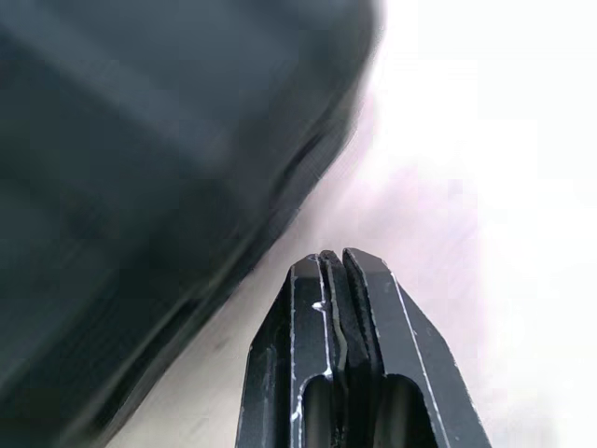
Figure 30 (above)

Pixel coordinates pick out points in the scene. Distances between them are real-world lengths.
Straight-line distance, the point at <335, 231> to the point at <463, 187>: 2.1 inches.
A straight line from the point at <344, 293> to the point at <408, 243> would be 2.6 inches long.
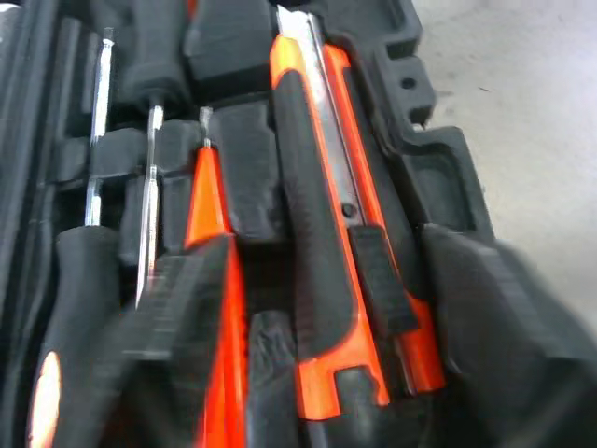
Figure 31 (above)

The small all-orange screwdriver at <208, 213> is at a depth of 4.3 inches.
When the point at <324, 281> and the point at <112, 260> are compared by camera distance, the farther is the point at <112, 260>.
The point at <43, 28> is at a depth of 5.7 inches.
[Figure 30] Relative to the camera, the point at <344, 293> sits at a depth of 2.9 inches.
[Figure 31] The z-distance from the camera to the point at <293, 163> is 4.3 inches.
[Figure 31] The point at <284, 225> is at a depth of 4.2 inches.
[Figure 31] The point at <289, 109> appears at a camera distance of 4.6 inches.
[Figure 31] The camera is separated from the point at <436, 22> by 6.0 inches.
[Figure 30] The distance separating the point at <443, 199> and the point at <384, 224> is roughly 1.0 inches.
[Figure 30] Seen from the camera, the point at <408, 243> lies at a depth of 5.1 inches.
